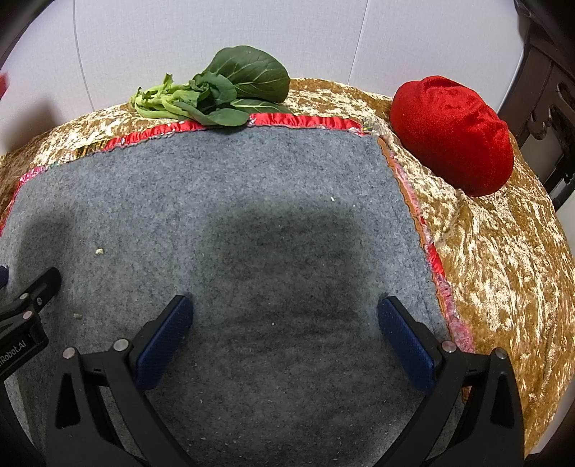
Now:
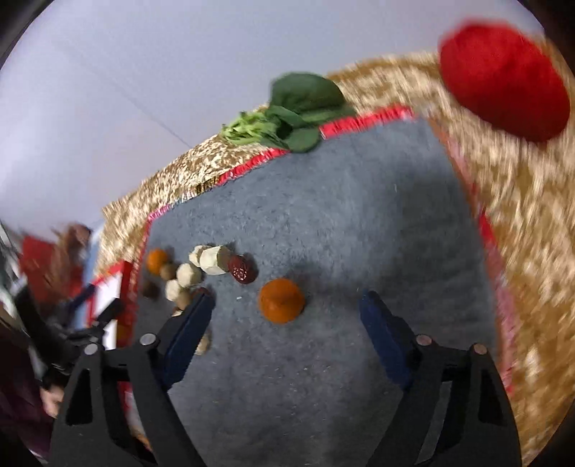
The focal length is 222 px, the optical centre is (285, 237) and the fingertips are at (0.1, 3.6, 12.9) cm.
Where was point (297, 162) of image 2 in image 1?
[210, 143]
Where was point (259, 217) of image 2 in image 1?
[140, 201]
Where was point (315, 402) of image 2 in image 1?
out of view
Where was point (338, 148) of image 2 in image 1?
[268, 139]
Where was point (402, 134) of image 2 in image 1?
[347, 145]
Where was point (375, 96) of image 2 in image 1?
[316, 110]
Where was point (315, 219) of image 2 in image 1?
[218, 216]
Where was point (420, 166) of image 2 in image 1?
[363, 182]
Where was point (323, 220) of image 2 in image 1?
[228, 219]
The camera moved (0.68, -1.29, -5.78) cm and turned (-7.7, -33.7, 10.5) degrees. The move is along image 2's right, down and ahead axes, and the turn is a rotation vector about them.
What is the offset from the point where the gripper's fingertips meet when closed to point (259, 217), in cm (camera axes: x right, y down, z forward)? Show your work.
Same point in image 1: (140, 201)
Lens distortion: large, but it has little effect on this depth
Without the rotation = (140, 201) rotated by (7.7, 33.7, -10.5) degrees = (280, 190)
Parallax in y = 190 − 217 = -27 px
Pixels from centre = 190 − 237 = -47 px
Depth = (focal length × move down − pixels from centre × move ahead) / parallax = (222 × (-1.29) − (-47) × (-5.78)) / (-27) = (-286.38 − 271.66) / (-27) = -558.04 / (-27) = 20.7 cm
Right of the camera = (x − centre x) × depth / focal length = (259 − 285) × 20.7 / 222 = -2.4 cm
Down from the camera = (y − centre y) × depth / focal length = (217 − 237) × 20.7 / 222 = -1.9 cm
Offset = (right, down, depth) − fingertips = (-2.4, -1.9, 20.7) − (0.1, 3.6, 12.9) = (-2.5, -5.5, 7.8) cm
Is that point where the fingertips would close? no
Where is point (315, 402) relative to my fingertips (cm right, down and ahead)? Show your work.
Same point in image 1: out of view, so can't triangulate
Depth by eye ≈ 12.1 cm
Right of the camera ≈ 2.0 cm
Down from the camera ≈ 11.4 cm
Offset = (right, down, depth) − fingertips = (2.0, 11.4, 12.1) − (0.1, 3.6, 12.9) = (1.9, 7.8, -0.8) cm
Is that point where the fingertips would close? no
